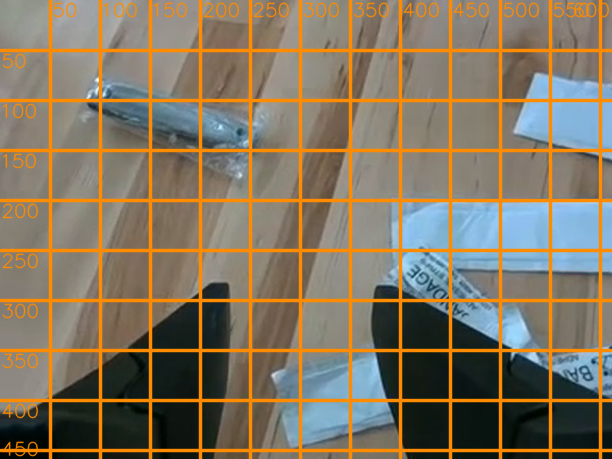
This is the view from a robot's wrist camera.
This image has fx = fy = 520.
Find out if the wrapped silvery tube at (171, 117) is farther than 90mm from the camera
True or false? True.
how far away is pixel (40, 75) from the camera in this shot 253mm.
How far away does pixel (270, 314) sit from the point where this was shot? 199mm.
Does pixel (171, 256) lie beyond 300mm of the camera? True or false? False.
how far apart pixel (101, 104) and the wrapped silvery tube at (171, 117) 34mm.
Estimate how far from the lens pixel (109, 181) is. 226mm.
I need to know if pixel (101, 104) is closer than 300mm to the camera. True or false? True.
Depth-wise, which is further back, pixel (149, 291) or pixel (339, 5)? Pixel (339, 5).
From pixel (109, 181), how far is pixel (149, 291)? 57mm.
